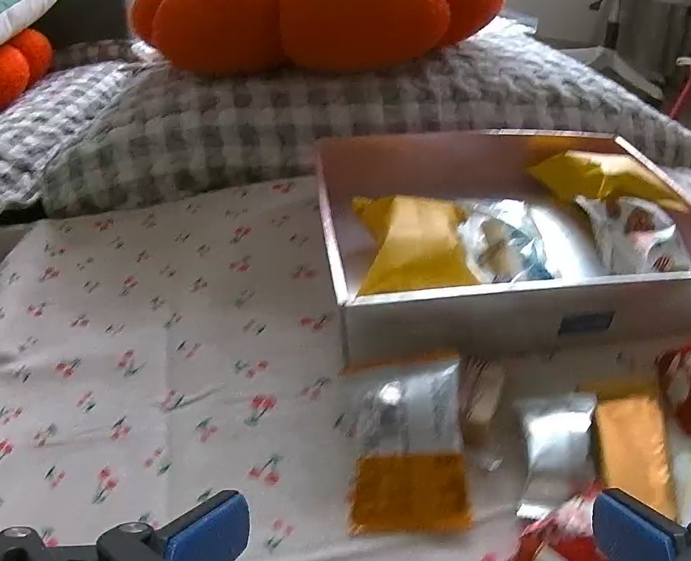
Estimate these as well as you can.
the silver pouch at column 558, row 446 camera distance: 8.0 inches
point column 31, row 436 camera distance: 9.6 inches
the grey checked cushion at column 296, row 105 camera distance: 16.9 inches
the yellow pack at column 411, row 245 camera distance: 10.9 inches
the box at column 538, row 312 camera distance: 9.7 inches
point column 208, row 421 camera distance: 9.7 inches
